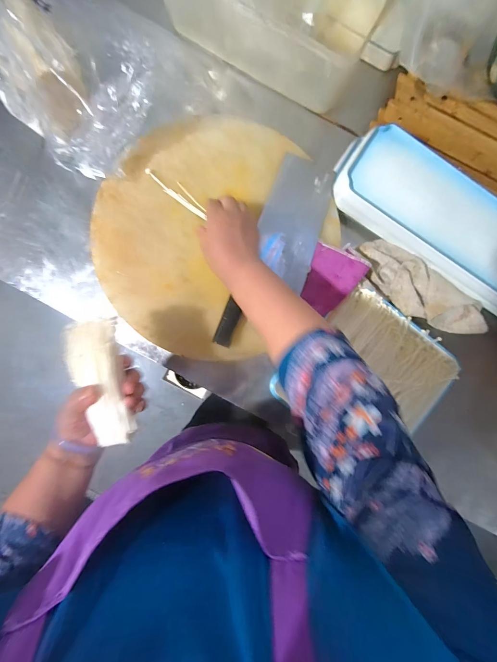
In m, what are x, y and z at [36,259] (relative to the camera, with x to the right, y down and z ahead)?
(-0.362, -0.123, 0.480)

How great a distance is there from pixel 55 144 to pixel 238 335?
0.38 metres

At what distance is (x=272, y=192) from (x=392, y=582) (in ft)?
1.60

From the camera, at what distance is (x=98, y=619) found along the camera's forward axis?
0.18 metres

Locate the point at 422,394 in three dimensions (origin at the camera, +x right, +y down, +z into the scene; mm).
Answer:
(293, 106, 473)

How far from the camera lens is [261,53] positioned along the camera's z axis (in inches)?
18.41

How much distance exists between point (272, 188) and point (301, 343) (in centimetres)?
30.4

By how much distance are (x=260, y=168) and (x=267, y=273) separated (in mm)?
234

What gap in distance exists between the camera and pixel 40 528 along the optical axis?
0.32 meters

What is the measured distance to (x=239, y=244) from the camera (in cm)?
36.8

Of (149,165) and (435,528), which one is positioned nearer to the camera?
(435,528)

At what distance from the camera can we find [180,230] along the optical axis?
1.532 ft

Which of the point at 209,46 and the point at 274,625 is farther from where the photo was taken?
the point at 209,46

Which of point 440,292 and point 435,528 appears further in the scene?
point 440,292

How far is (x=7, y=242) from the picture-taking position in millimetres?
481

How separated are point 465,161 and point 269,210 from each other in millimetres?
336

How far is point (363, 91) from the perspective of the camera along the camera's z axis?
0.54 meters

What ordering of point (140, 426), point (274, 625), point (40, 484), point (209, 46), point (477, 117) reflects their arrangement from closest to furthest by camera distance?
point (274, 625), point (40, 484), point (477, 117), point (209, 46), point (140, 426)

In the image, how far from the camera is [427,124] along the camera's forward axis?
44.7 cm

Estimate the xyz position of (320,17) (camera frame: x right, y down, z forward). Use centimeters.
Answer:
(12.4, -54.0, 48.3)

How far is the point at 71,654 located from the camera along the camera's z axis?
16.5 centimetres

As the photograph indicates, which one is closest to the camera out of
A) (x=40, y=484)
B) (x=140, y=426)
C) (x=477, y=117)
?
(x=40, y=484)

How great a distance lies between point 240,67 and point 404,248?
0.43m
